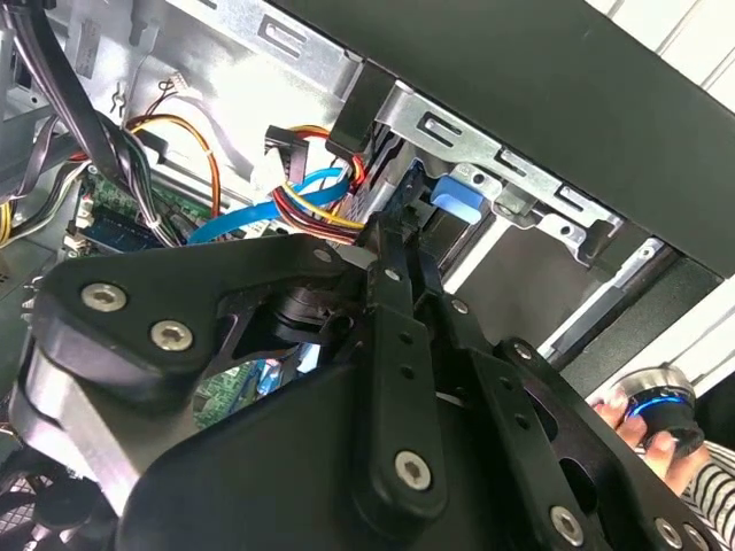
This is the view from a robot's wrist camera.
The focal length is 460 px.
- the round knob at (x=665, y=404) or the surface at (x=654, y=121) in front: the surface at (x=654, y=121)
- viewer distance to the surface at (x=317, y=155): 28.1 centimetres
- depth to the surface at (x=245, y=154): 30.0 centimetres
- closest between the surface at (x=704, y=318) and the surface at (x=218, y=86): the surface at (x=218, y=86)
